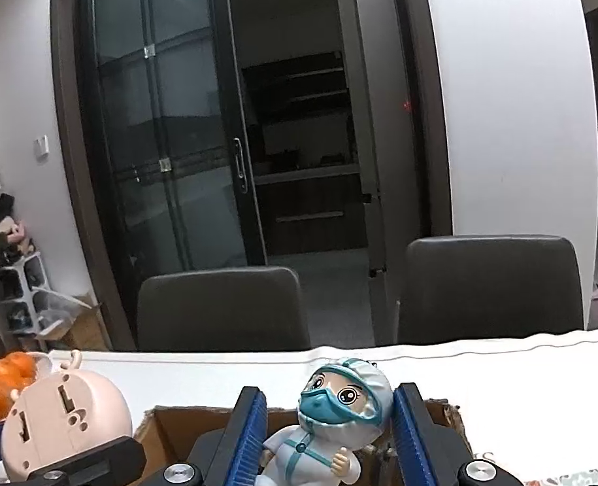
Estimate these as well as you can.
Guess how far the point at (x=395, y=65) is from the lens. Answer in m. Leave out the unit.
1.42
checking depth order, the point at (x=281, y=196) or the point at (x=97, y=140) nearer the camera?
point at (x=97, y=140)
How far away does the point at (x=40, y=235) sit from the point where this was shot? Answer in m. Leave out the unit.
1.70
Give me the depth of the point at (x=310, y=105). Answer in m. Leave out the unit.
3.33
